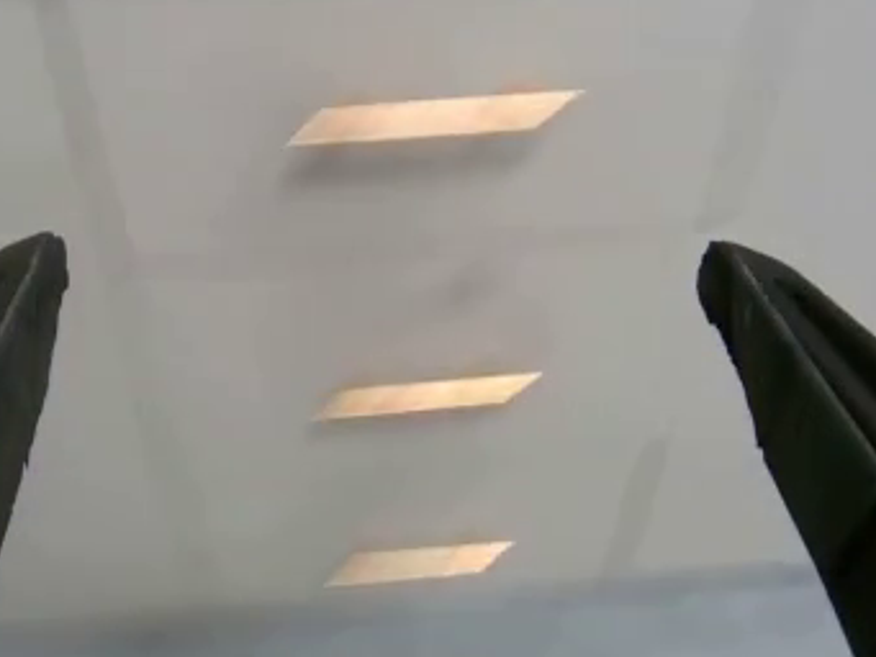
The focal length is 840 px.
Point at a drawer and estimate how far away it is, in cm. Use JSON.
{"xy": [224, 37], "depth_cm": 47.4}
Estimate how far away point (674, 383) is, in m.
0.697
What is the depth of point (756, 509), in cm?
82.5
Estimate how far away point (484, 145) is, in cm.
53.6
